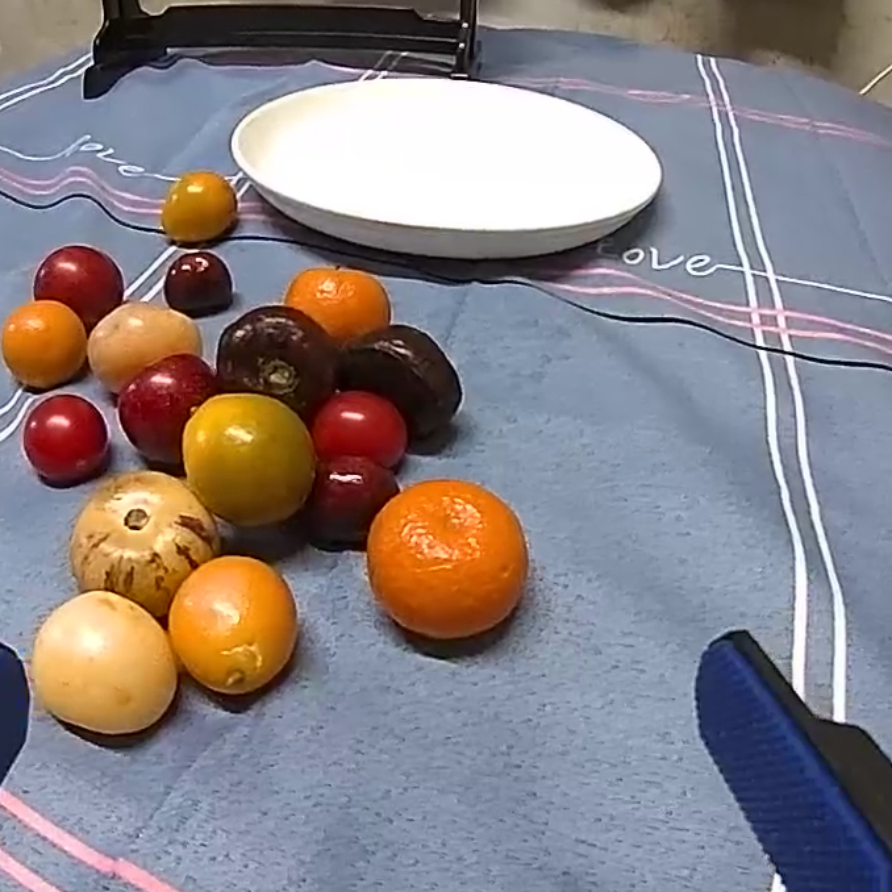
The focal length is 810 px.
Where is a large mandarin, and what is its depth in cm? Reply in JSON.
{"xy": [447, 558], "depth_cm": 21.2}
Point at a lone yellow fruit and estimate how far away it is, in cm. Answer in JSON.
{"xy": [200, 205], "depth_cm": 42.1}
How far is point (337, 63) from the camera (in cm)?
72.2
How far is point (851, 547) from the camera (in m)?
0.243
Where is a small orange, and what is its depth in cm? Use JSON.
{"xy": [233, 624], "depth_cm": 20.1}
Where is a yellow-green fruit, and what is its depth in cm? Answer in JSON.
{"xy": [249, 457], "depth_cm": 23.1}
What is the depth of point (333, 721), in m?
0.204
